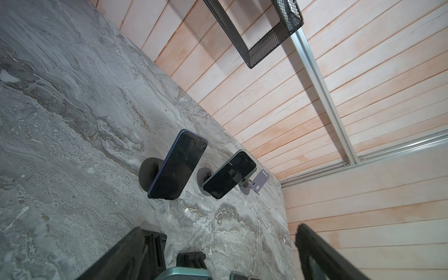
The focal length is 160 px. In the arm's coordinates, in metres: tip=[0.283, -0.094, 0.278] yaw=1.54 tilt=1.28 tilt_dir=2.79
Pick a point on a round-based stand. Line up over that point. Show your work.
Round-based stand: pixel (148, 172)
Spot straight below the gripper: (93, 258)
Gap right in the image ≈ 0.039 m
Gap up in the image ≈ 0.151 m
Image right, in the arm's axes = (cos(yaw), sin(yaw)) = (cos(1.54), sin(1.54)) = (0.031, 1.000)
Image up, in the arm's axes = (-sin(yaw), cos(yaw)) = (-1.000, 0.031)
Move = gap right × image right + gap up × image up = 0.039 × (0.031, 1.000) + 0.151 × (-1.000, 0.031) = (-0.150, 0.044) m
Goal = tip + move = (0.283, -0.094) + (-0.150, 0.044) = (0.133, -0.050) m
Distance to move = √((-0.150)² + 0.044²) = 0.156 m
Already lined up (within 0.02 m)? 0.156 ≥ 0.02, so no
